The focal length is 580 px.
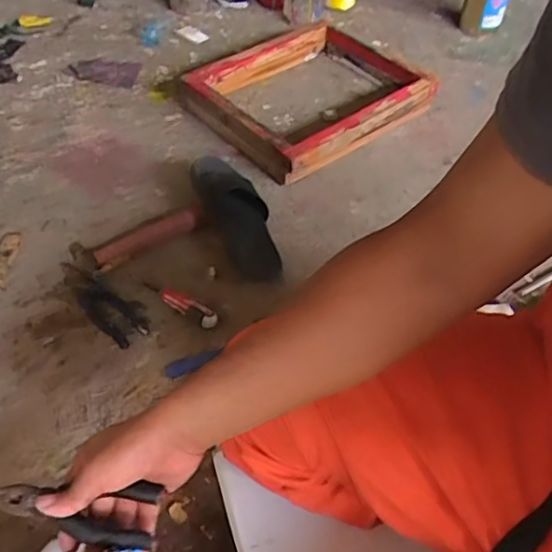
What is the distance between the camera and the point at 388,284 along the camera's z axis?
1.419 ft

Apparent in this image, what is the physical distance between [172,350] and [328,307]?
470mm

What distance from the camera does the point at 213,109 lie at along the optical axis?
44.52 inches

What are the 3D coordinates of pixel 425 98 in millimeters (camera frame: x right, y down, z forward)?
(300, -356, 1171)

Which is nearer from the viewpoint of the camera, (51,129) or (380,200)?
(380,200)

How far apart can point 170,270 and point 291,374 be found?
51.3 cm

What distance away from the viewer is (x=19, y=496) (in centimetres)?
49.6

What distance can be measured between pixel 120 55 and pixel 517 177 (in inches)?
44.55

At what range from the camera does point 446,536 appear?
54.7cm

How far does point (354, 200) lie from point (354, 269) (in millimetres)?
632

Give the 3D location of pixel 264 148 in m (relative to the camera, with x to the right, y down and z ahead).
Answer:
(-0.022, -0.240, 1.100)

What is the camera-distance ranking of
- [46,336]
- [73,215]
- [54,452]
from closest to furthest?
[54,452], [46,336], [73,215]

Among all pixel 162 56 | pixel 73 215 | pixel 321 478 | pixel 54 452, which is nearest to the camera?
pixel 321 478

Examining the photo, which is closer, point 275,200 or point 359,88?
point 275,200

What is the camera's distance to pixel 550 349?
49.8 cm

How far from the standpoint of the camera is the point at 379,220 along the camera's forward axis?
1.028 meters

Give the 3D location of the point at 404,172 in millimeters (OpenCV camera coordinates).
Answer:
(237, -190, 1080)

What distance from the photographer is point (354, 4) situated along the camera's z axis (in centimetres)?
141.6

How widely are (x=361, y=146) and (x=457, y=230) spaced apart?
2.493ft

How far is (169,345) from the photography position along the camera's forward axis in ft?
2.845

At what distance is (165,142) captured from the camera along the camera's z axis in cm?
113.4

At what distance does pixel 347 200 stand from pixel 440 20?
64.0 centimetres

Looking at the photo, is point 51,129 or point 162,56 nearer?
point 51,129
